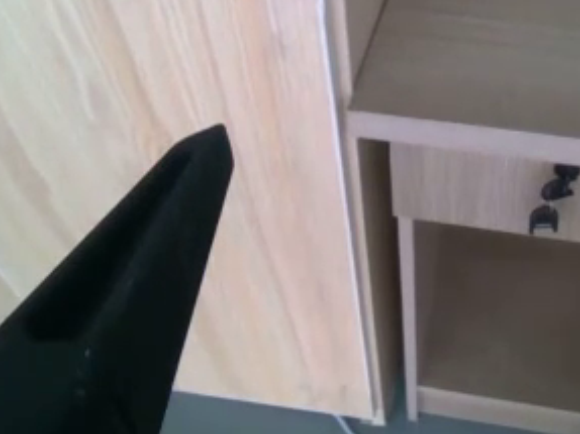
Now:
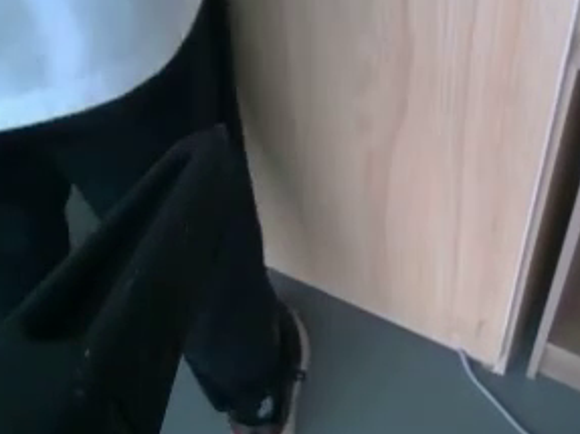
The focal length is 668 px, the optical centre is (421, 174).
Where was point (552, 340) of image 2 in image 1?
[423, 383]
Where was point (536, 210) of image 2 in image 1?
[359, 276]
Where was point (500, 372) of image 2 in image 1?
[380, 423]
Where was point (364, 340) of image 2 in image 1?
[230, 427]
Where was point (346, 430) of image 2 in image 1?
out of view
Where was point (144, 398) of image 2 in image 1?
on the gripper
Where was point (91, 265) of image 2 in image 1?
on the gripper
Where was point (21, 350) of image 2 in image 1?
on the gripper
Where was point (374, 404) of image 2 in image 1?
out of view
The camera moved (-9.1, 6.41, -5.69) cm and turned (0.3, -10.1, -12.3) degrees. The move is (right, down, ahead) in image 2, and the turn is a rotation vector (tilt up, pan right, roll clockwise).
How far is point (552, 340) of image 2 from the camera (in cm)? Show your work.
Same point in image 1: (423, 383)
Lens distortion: small
Without the rotation = (423, 383) rotated by (-0.3, 10.1, 12.3) degrees = (495, 397)
Shift in x = 495 - 552 = -57 px
Pixels from centre = 495 - 421 = 74 px
Depth = (focal length * move right - pixels from centre * move ahead) / shift = (668 * (-9.1) - 74 * (-5.69)) / (-57) = (-6078.8 - (-421.06)) / (-57) = -5657.74 / (-57) = 99.3 cm
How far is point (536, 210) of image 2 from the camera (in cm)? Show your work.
Same point in image 1: (359, 276)
Lens distortion: small
Without the rotation = (359, 276) rotated by (-0.3, 10.1, 12.3) degrees = (455, 276)
Shift in x = 455 - 536 = -81 px
Pixels from centre = 455 - 421 = 34 px
Depth = (focal length * move right - pixels from centre * move ahead) / shift = (668 * (-9.1) - 34 * (-5.69)) / (-81) = (-6078.8 - (-193.46)) / (-81) = -5885.34 / (-81) = 72.7 cm
